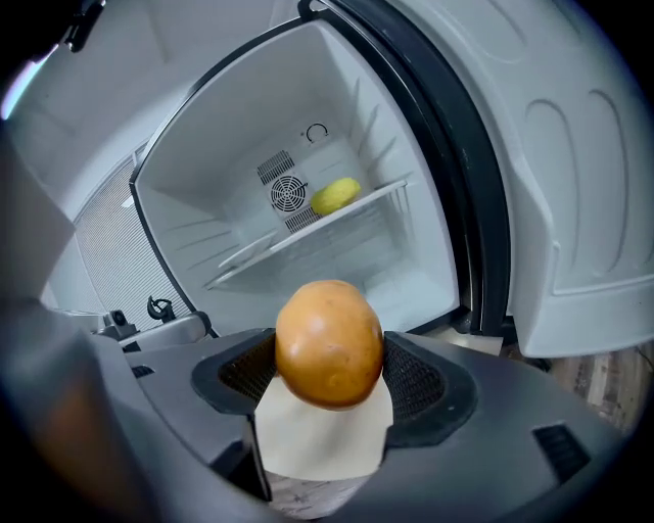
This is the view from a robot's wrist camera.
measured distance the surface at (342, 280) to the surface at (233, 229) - 30.2 cm
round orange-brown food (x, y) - (329, 342)
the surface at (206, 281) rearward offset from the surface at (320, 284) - 14.0 cm
